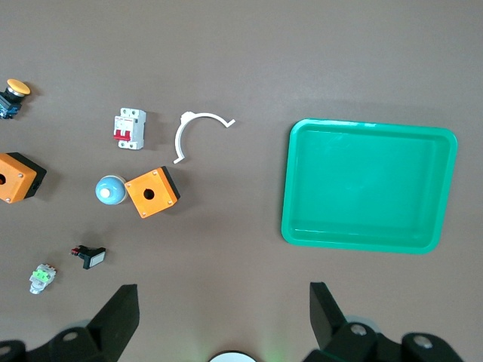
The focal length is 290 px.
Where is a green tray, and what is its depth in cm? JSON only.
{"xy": [370, 184], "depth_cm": 61.5}
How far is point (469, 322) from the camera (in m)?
0.665
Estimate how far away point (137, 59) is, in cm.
58.3
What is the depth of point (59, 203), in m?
0.643
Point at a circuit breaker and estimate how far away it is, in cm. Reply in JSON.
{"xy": [130, 130], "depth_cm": 54.7}
